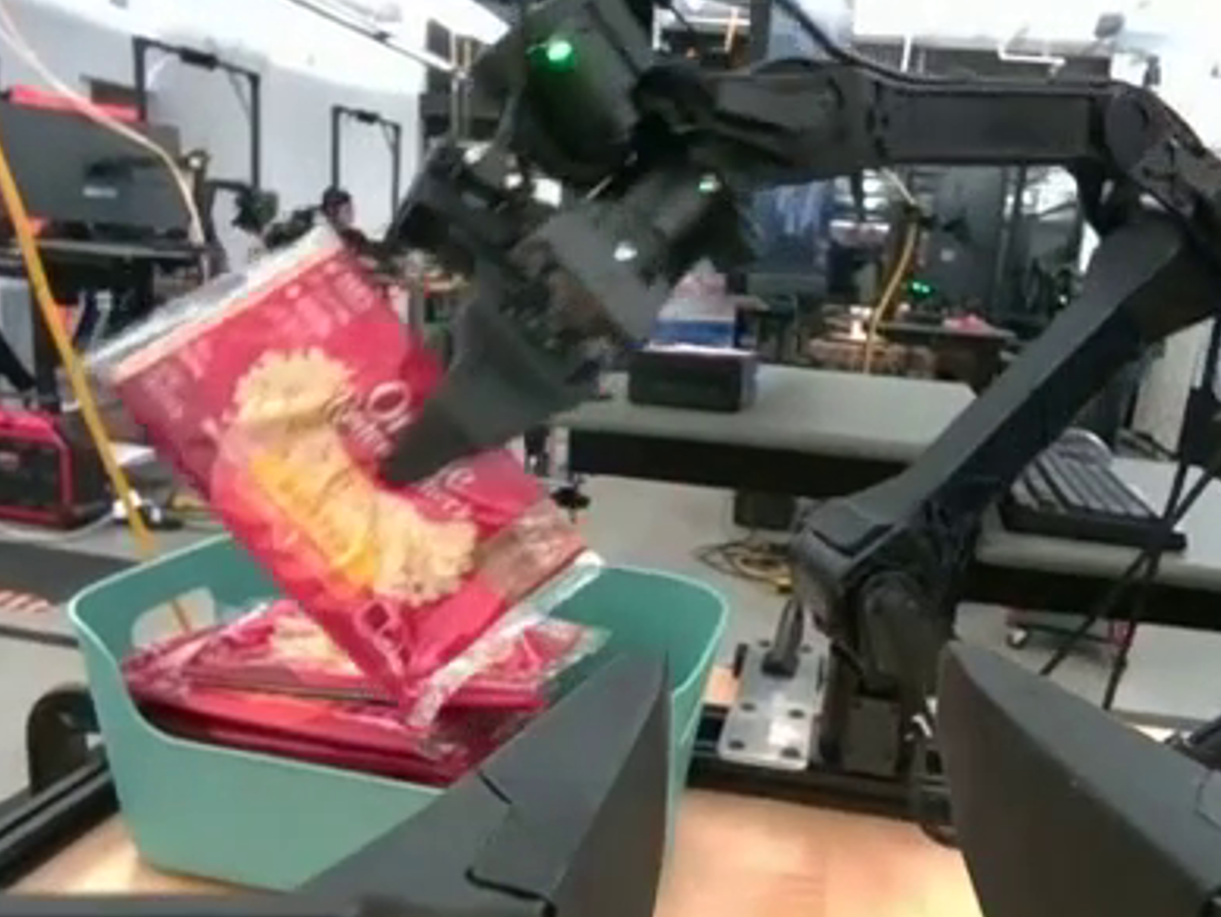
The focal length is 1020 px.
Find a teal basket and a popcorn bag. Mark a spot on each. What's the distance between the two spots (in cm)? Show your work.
Teal basket: at (249, 821), depth: about 41.8 cm
Popcorn bag: at (271, 375), depth: about 39.2 cm
Offset in the image plane: about 18.1 cm
Depth offset = 41.8 - 39.2 = 2.6 cm
Distance = sqrt(offset in the image plane^2 + depth offset^2) = sqrt(18.1^2 + 2.6^2) = 18.3 cm
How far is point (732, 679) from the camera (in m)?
0.669
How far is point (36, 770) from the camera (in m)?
0.527
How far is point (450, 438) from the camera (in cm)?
40.8
